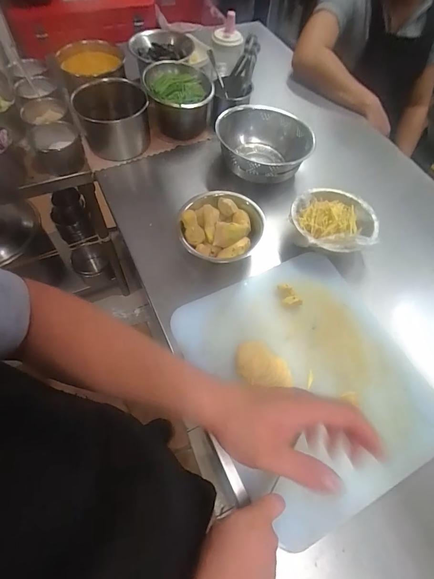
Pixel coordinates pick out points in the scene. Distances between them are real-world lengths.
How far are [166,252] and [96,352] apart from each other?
0.396m

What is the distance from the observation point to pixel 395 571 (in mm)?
451

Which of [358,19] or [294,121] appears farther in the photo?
[358,19]

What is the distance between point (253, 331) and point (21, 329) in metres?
0.380

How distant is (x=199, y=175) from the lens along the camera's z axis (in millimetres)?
784

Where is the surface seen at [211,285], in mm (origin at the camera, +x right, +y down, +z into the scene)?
(-13, -9, 705)

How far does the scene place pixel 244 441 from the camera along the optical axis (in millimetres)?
277

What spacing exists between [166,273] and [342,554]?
55.7 cm

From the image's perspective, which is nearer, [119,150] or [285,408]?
[285,408]

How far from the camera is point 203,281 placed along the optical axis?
0.707 meters

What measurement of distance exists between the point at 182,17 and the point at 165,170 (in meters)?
1.451

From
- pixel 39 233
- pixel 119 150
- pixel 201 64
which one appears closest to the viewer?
pixel 119 150

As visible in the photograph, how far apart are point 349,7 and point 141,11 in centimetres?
105.8

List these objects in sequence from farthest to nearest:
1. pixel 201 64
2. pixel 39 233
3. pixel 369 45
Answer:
pixel 39 233 → pixel 369 45 → pixel 201 64

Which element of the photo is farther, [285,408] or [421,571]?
[421,571]

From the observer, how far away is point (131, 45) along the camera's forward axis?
85.0 cm

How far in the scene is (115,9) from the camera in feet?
4.849

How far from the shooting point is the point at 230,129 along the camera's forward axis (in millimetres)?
797

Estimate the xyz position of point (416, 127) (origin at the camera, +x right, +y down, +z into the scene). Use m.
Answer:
(0.774, -0.628, 1.244)

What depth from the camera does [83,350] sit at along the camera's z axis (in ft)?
1.096

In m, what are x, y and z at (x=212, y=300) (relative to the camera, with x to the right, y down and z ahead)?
(-0.007, 0.020, 0.587)

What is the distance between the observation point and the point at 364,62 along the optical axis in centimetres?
109.6

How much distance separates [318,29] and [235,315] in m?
0.953
